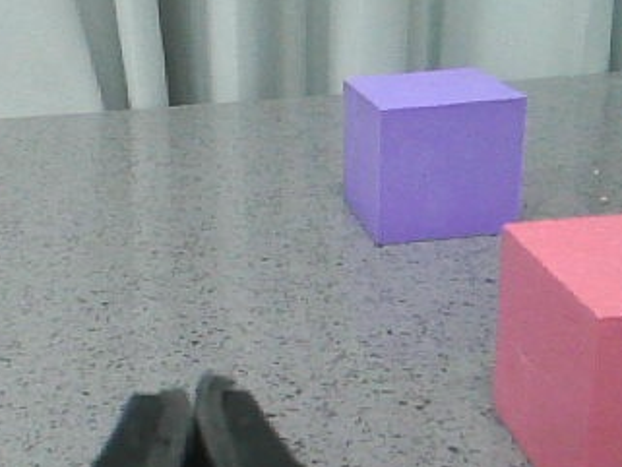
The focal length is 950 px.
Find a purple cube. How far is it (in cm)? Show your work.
Position in the image: (433, 136)
Endpoints: (345, 155), (522, 155)
Span in pixels = 522 - 345 = 177 px
Actual span ~ 7.7 cm
Depth = focal length * actual span / span in pixels = 950 * 7.7 / 177 = 41.3 cm
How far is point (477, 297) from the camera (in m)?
0.35
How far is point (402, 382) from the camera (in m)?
0.30
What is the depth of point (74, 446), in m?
0.28
